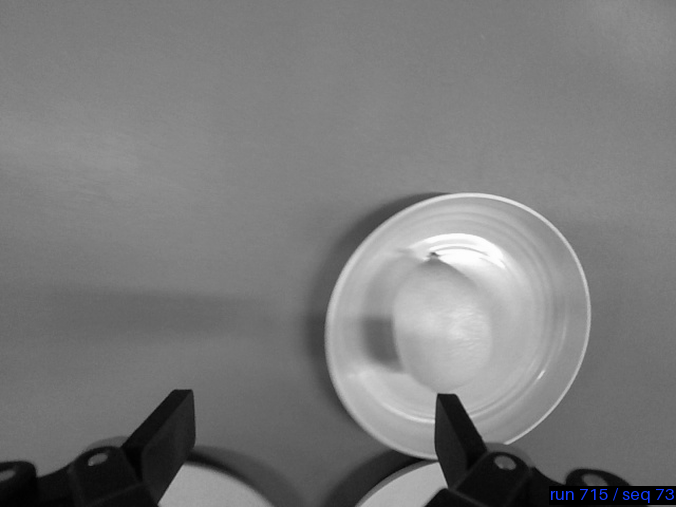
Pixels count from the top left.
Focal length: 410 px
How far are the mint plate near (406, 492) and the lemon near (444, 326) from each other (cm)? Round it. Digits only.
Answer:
16
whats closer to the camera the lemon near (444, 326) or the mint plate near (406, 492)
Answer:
lemon
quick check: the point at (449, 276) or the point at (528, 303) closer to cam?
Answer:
point at (449, 276)
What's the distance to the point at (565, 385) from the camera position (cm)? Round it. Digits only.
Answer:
31
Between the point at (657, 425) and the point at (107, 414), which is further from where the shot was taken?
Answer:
point at (657, 425)
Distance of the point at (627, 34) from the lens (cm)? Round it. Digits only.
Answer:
30
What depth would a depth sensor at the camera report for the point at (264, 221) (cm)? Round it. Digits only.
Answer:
28
